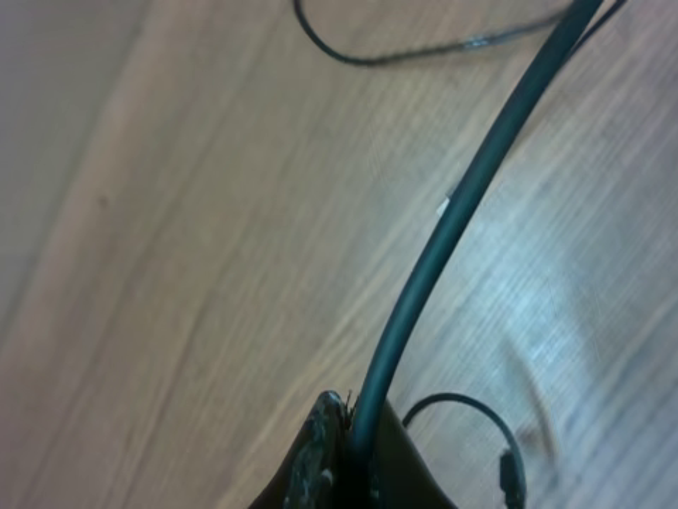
| the surface at (613,266) → the surface at (13,318) length (millimeters) | 658 |
| farther from camera (the surface at (424,385) vs the surface at (13,318)) | surface at (13,318) |
| distance camera to the surface at (482,354) (millimeters) | 299 |
